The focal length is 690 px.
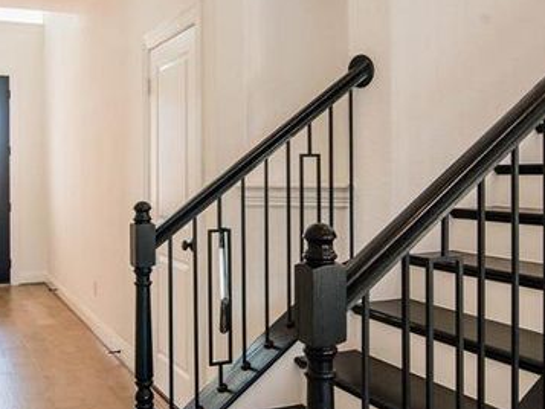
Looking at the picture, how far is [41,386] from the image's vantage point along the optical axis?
409cm

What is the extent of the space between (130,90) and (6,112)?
3870 mm

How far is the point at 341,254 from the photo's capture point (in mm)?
3080

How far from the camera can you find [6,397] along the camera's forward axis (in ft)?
12.8

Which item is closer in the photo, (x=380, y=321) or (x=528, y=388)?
(x=528, y=388)

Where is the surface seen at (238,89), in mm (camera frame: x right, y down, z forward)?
(-157, -522, 3076)

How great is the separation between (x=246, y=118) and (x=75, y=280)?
3.75 metres

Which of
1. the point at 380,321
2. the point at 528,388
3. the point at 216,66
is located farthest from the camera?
the point at 216,66

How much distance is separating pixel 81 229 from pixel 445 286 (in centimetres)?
396

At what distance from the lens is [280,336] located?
2826mm

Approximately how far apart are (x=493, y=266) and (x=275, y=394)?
3.15 ft

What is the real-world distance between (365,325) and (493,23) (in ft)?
7.15

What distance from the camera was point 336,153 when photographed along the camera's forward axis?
3.11 m

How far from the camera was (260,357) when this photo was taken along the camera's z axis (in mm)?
2753

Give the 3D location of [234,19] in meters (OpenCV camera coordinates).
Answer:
(-0.18, -0.84, 3.08)

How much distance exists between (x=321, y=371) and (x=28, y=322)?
489 centimetres

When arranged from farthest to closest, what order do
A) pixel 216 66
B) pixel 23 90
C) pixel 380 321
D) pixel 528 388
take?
1. pixel 23 90
2. pixel 216 66
3. pixel 380 321
4. pixel 528 388

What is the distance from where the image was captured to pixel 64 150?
665cm

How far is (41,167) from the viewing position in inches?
303

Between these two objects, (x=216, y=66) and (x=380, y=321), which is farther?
(x=216, y=66)

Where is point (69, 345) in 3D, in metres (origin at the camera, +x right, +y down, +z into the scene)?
(-1.51, 1.04, 5.04)

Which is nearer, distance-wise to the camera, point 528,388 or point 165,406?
point 528,388

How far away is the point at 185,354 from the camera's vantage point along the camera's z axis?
12.0 feet
